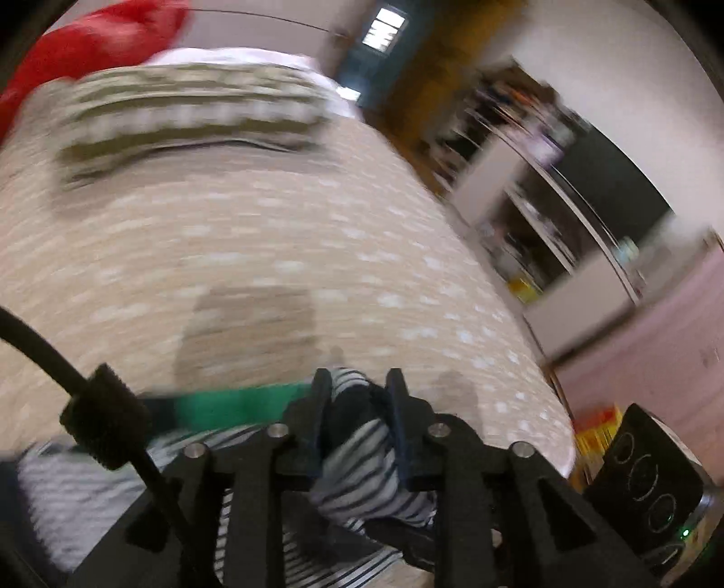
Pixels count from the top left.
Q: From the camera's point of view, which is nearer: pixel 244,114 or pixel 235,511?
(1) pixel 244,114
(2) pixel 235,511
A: (2) pixel 235,511
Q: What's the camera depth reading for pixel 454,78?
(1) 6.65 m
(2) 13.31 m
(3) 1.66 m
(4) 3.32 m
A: (3) 1.66 m
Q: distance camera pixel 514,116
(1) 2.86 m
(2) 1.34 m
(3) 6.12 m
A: (2) 1.34 m
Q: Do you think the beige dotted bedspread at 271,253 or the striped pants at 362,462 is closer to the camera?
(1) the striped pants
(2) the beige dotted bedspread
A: (1) the striped pants
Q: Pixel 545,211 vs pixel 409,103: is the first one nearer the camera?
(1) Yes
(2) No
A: (1) Yes
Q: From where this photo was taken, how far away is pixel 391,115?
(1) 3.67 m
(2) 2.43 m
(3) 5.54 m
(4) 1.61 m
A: (2) 2.43 m
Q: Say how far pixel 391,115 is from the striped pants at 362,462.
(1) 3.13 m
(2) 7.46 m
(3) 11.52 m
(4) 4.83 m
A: (1) 3.13 m
